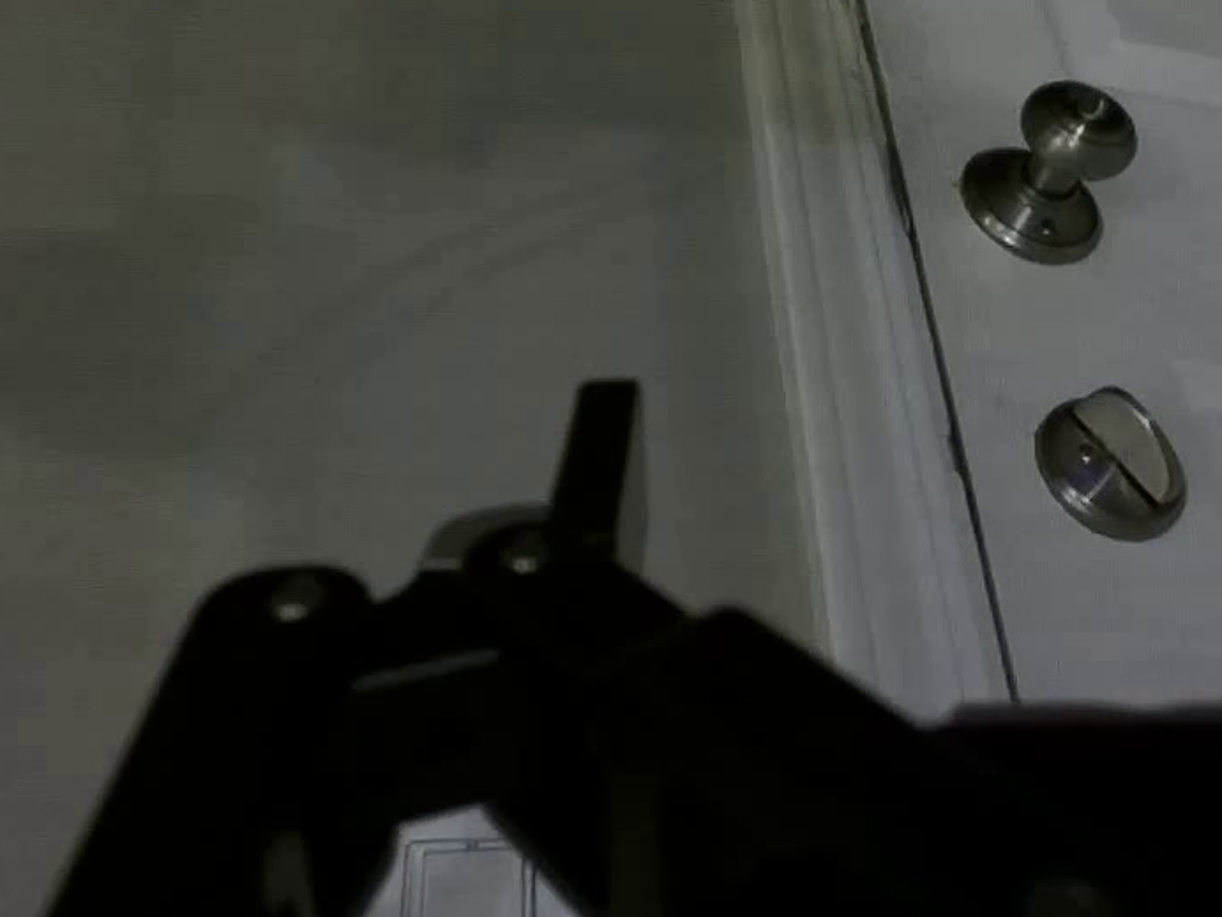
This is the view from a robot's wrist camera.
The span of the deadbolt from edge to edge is 4.8 cm.
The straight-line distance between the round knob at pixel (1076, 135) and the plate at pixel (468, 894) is 38.1 cm.
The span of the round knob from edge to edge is 4.7 cm.
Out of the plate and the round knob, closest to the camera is the plate.
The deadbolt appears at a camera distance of 50.4 cm.
